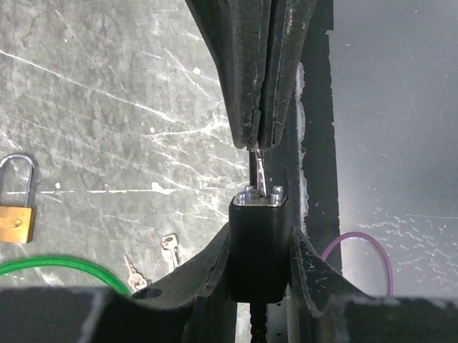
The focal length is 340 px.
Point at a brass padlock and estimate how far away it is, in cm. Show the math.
Pixel: (8, 221)
Edges: (4, 242), (13, 154)
Size in pixels = sqrt((13 - 4)^2 + (242 - 154)^2) = 88 px
Actual size: about 11.5 cm
Depth = focal length * actual size / size in pixels = 340 * 11.5 / 88 = 44.4 cm
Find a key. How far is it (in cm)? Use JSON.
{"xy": [134, 277], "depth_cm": 45.2}
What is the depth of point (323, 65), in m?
0.517
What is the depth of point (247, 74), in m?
0.089
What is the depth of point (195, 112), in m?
0.486
